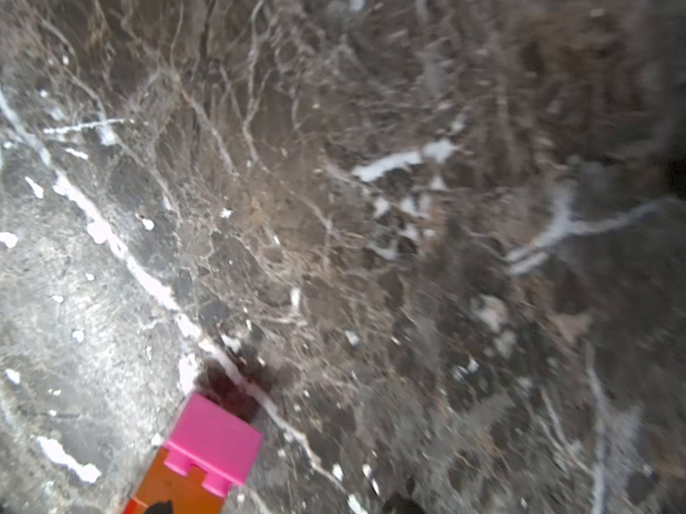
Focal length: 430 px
Input: How far would I have to move to get from pixel column 575, row 505 to pixel column 123, row 154 in a straight line? I need it in metres. Round it.
Output: 0.25 m
Input: Which is closer: pixel column 575, row 505, pixel column 160, row 400?
Output: pixel column 160, row 400
Input: Along the viewing direction, how far away is pixel column 349, row 119? I need it in metres. Round it.
Output: 0.17 m
